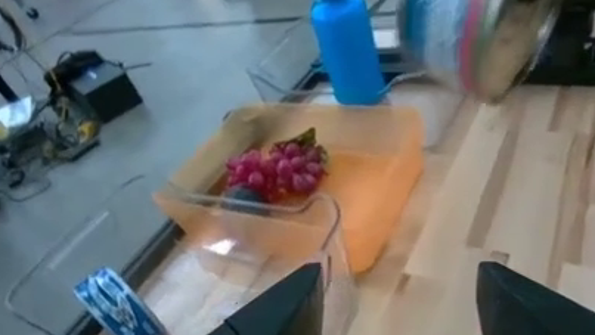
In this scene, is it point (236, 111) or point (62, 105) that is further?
point (62, 105)

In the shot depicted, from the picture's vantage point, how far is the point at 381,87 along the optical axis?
0.659 m

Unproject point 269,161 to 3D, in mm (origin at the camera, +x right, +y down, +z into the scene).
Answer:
(-30, -6, 547)

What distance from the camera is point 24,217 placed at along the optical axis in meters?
2.558

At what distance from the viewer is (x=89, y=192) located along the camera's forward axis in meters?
2.544

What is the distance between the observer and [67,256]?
1.489 ft

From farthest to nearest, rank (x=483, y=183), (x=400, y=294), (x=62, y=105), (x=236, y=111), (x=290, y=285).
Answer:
(x=62, y=105) > (x=236, y=111) > (x=483, y=183) > (x=400, y=294) > (x=290, y=285)

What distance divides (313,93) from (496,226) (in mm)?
381

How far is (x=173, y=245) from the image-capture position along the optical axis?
1.855 ft

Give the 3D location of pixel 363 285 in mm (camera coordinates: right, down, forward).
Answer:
(61, 109, 430)

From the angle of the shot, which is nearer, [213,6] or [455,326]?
[455,326]

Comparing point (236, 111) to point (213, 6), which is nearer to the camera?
point (236, 111)

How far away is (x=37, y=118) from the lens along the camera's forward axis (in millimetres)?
3206

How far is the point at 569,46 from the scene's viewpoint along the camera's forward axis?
54.5cm

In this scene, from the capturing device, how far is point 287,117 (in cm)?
61.6

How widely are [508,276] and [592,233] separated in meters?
0.368

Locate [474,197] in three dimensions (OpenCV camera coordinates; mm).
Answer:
(181, 30, 470)

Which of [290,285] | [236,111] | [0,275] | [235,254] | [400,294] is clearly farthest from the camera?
[0,275]

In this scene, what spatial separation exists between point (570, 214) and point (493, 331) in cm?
38.5

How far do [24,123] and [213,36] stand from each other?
4.718 ft

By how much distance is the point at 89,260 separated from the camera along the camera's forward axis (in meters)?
0.478

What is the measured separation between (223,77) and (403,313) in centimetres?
291.8

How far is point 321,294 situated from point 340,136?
1.599ft
